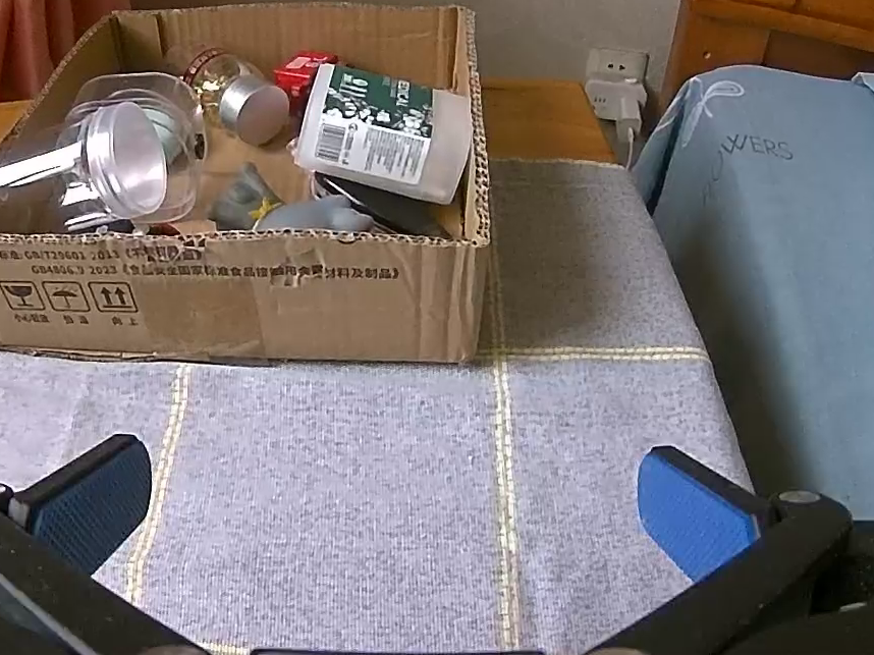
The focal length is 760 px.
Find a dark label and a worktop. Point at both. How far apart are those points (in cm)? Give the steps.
Dark label: at (388, 143), depth: about 36.1 cm
Worktop: at (342, 489), depth: about 30.4 cm
Offset across the image: about 15.2 cm
Depth offset = 36.1 - 30.4 = 5.7 cm
Total distance = sqrt(offset across the image^2 + depth offset^2) = sqrt(15.2^2 + 5.7^2) = 16.2 cm
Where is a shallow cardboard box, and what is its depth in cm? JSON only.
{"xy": [230, 275], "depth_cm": 30.7}
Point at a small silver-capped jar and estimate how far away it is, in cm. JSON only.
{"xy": [235, 87], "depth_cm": 42.9}
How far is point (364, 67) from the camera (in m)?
0.502
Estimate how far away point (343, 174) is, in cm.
37.6
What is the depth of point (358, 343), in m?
0.333
